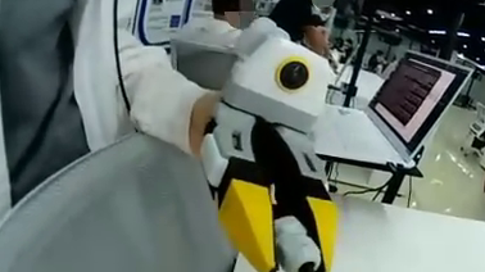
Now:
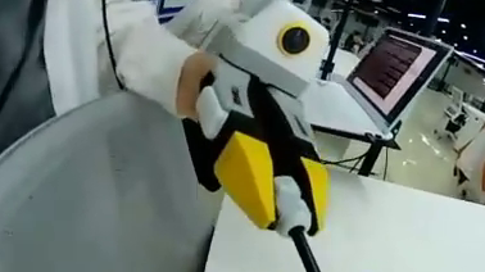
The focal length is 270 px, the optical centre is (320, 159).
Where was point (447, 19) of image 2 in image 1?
[467, 34]
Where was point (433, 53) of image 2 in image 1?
[452, 76]
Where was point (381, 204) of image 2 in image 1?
[403, 232]
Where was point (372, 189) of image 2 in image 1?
[394, 217]
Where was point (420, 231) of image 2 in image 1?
[444, 258]
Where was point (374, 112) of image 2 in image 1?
[395, 139]
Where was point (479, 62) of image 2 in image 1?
out of view
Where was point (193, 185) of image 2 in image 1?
[213, 215]
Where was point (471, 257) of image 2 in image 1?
out of view
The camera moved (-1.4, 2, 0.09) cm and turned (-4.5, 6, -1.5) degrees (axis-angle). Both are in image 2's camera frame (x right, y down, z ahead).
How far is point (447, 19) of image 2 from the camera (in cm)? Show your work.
In image 1: (467, 34)
Lens distortion: too large to triangulate
Depth by eye ≈ 478.0 cm
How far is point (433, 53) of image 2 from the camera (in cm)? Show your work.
In image 1: (452, 76)
Lens distortion: too large to triangulate
Depth by eye ≈ 54.0 cm
